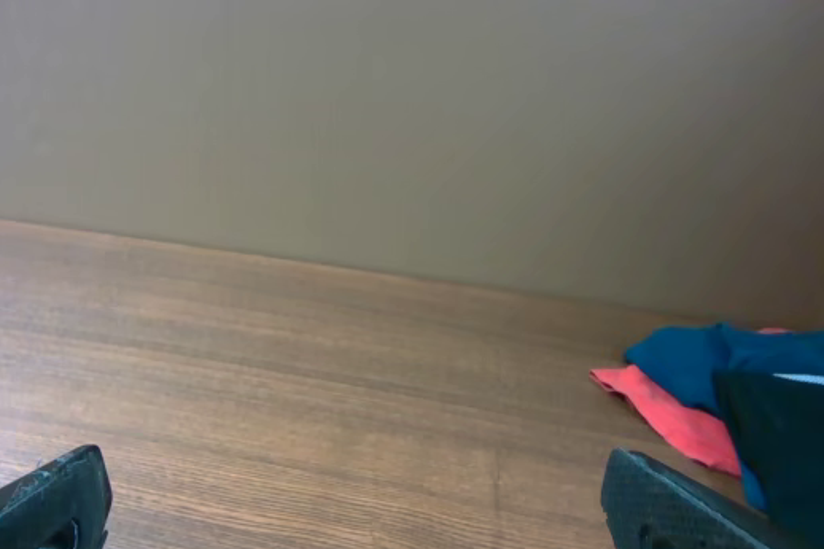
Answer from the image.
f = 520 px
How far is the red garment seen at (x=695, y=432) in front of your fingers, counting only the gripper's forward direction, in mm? Approx. 243 millimetres
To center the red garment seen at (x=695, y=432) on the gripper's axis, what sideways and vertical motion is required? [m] 0.252 metres to the right, then 0.197 metres down
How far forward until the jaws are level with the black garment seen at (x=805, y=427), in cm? Approx. 20.6 centimetres
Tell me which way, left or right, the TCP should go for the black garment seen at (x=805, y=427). Right
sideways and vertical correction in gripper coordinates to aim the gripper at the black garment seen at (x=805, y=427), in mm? 296 millimetres to the right, then 161 millimetres down
